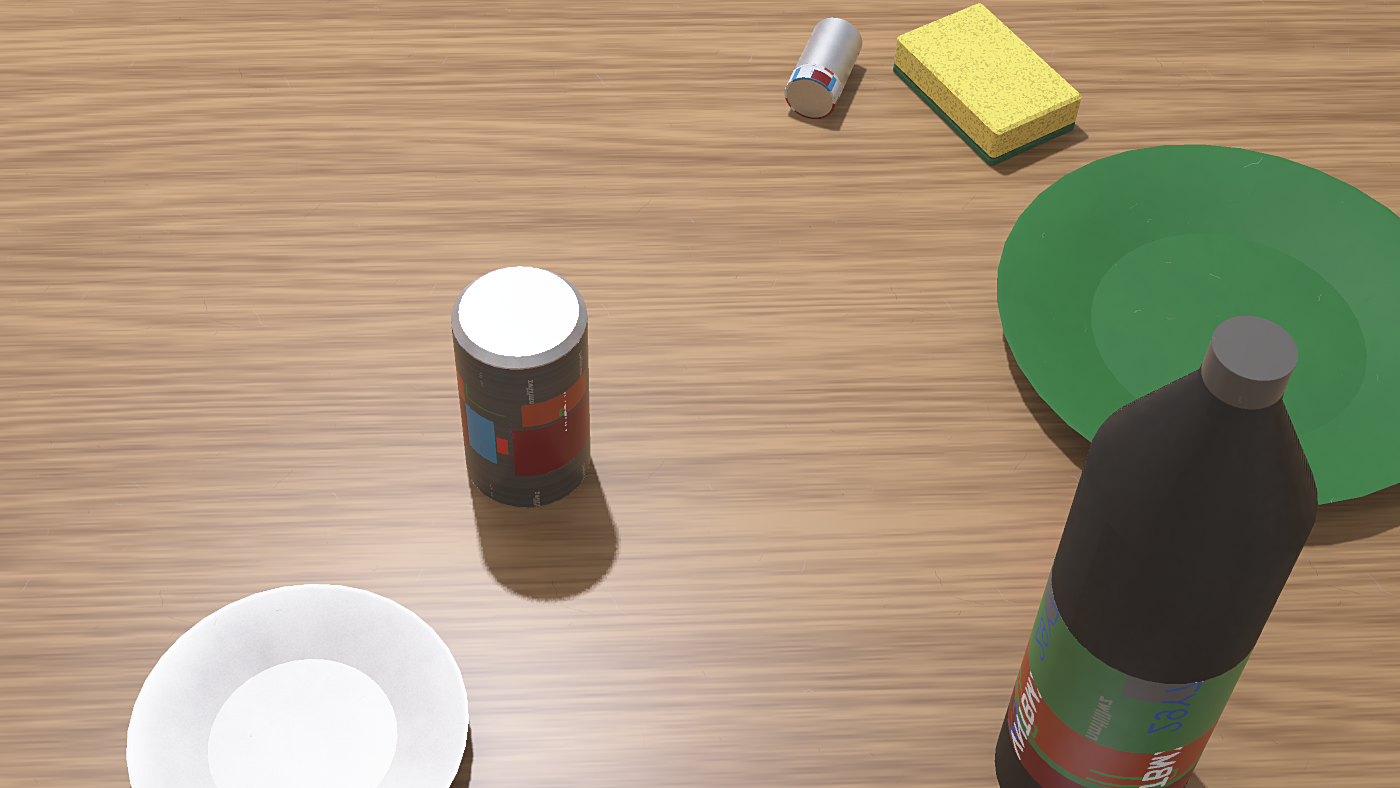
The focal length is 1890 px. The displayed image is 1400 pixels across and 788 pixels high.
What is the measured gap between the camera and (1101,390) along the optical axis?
1.044 metres

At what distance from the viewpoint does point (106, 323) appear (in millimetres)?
1063

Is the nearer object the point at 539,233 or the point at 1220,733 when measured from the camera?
the point at 1220,733

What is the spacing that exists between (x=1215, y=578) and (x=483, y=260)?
53.3 centimetres

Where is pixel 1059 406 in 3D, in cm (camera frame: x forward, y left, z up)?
(101.9, -19.3, -0.7)

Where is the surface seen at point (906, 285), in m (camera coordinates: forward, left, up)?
(1.101, -0.120, 0.063)

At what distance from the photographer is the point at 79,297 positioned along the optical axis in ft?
3.526

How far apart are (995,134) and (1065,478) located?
240 millimetres

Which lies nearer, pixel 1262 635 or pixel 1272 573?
pixel 1272 573

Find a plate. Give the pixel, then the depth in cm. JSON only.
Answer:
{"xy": [1201, 258], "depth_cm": 111.6}

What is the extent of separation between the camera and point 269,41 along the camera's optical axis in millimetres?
1217

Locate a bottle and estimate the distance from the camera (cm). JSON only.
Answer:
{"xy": [1164, 574], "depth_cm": 70.5}

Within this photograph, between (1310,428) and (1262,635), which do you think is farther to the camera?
(1310,428)

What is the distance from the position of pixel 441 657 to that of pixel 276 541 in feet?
0.400

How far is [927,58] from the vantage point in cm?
118.2

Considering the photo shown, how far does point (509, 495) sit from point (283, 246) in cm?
23.6

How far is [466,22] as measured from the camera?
1.235 meters

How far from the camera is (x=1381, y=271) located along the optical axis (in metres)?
1.103

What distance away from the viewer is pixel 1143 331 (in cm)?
107.9
